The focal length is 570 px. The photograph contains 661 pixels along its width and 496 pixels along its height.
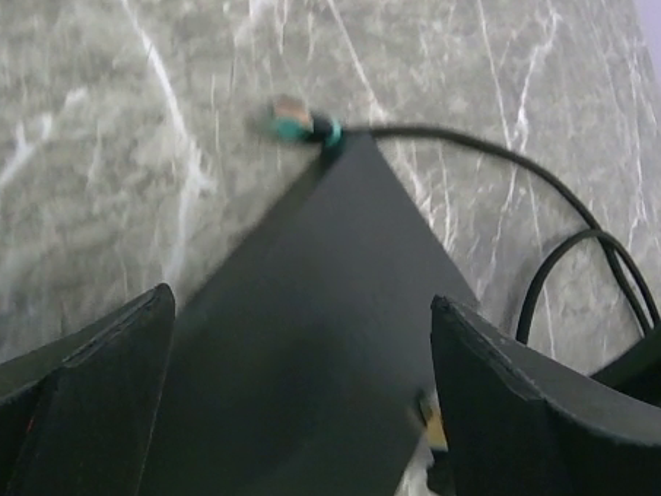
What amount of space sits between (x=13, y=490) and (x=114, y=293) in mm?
104

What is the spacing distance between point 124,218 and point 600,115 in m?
0.45

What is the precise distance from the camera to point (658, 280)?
51.6 cm

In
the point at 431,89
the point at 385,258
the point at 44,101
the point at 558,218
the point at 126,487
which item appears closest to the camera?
the point at 126,487

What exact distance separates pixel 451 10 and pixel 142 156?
0.24 m

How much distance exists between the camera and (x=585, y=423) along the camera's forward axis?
68mm

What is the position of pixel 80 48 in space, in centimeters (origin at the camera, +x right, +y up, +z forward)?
(-8.0, 6.4, 17.9)

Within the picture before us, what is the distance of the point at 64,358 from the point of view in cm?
9.6

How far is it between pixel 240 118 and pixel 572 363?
27.5 cm

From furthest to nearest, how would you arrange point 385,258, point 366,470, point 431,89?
1. point 431,89
2. point 385,258
3. point 366,470

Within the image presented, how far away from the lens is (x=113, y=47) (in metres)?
0.19

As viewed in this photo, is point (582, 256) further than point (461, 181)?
Yes

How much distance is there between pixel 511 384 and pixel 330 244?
0.12m

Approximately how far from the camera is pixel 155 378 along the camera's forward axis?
13.4 centimetres

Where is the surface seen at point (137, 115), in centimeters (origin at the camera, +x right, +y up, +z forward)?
(-6.5, 4.4, 18.9)

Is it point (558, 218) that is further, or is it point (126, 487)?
point (558, 218)

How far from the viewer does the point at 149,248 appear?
7.25 inches

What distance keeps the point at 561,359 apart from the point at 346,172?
22.4cm

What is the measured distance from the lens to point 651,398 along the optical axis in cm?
20.5

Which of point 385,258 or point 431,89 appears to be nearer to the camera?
point 385,258

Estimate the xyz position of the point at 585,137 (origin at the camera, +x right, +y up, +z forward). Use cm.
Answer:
(20.5, 8.9, 45.8)

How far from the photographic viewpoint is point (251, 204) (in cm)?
21.5

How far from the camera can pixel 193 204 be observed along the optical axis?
0.650ft
